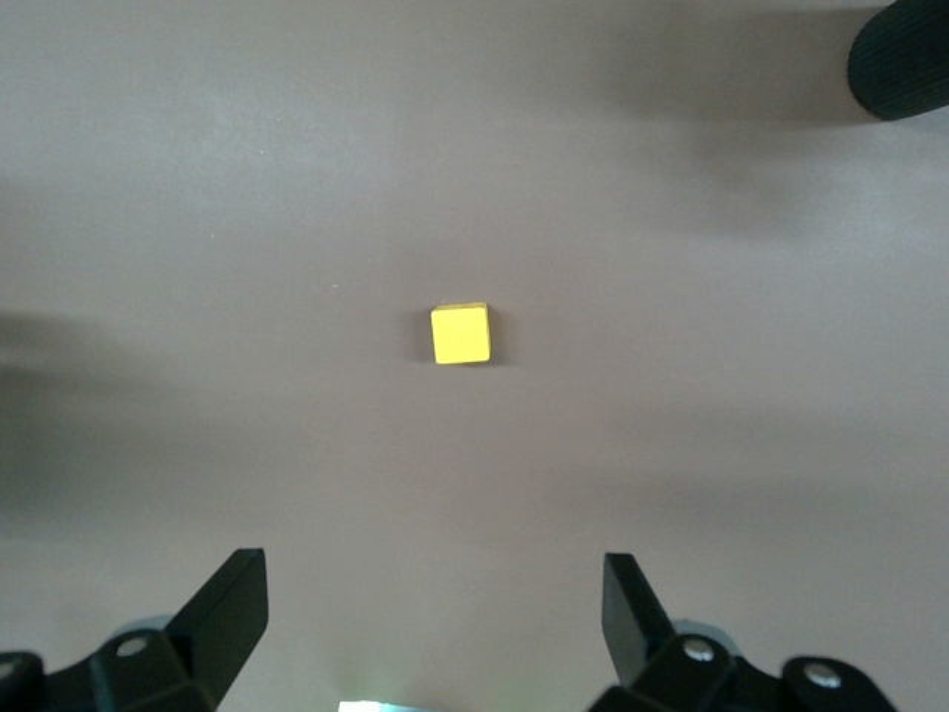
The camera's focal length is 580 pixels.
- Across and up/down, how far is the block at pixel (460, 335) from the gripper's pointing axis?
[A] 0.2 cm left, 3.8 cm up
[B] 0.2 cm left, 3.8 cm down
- [A]
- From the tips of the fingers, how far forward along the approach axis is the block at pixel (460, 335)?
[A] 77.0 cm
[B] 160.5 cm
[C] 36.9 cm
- [C]
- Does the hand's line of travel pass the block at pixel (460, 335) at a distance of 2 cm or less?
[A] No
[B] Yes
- [A]
